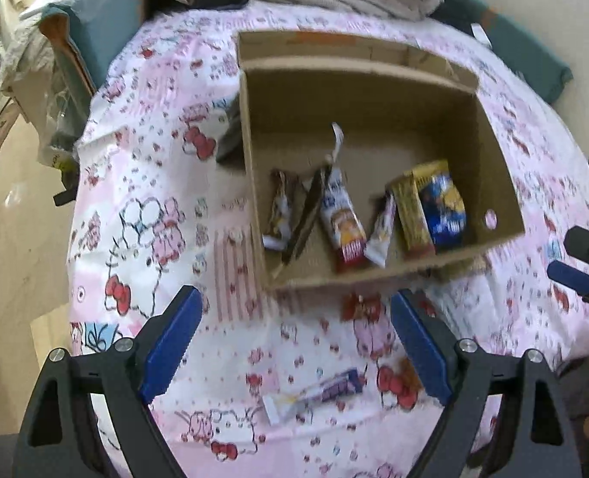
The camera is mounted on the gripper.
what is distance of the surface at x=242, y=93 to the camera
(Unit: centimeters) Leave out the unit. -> 18.7
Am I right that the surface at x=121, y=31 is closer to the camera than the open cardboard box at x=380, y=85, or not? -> No.
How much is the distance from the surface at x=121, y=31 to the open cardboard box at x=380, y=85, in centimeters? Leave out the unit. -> 59.7
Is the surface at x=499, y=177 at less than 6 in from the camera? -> No.
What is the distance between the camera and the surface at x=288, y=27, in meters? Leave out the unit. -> 0.530
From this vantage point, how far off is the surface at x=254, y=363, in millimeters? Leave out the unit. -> 222
